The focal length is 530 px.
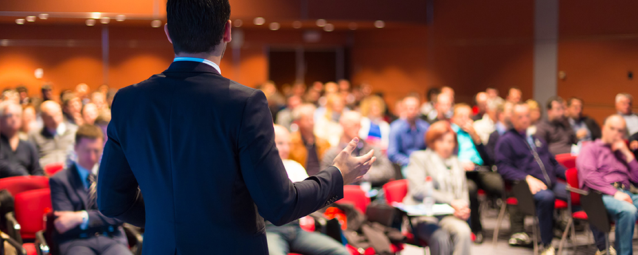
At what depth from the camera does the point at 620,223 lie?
4426mm

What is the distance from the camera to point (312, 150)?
5578 millimetres

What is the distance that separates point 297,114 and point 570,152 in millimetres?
3558

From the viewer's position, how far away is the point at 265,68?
1449 cm

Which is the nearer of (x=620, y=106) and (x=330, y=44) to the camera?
(x=620, y=106)

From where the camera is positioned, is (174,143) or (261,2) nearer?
(174,143)

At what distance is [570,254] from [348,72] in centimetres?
1098

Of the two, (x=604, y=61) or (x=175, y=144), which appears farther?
(x=604, y=61)

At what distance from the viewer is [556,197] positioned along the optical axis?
17.4ft

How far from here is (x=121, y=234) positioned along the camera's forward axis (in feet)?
10.8

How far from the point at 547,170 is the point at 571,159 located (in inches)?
22.4

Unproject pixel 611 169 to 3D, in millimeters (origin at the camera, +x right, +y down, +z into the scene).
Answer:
(2617, 375, 4773)

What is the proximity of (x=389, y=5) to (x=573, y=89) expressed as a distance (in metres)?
4.19

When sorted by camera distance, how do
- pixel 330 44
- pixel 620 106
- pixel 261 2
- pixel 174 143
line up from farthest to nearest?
pixel 330 44
pixel 261 2
pixel 620 106
pixel 174 143

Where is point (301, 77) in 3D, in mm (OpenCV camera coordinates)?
(-501, -1422, 15078)

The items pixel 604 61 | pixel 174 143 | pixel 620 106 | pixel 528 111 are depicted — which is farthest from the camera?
pixel 604 61

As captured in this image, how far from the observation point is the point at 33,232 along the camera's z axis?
3.77m

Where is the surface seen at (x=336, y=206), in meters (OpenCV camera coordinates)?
(0.13, 0.60, 4.07)

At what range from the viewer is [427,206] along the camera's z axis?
13.1 feet

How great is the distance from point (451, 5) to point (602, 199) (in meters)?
7.82

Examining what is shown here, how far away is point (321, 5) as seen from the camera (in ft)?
35.5

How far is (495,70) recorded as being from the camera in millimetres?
10625

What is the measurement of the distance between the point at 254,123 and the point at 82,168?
245 cm
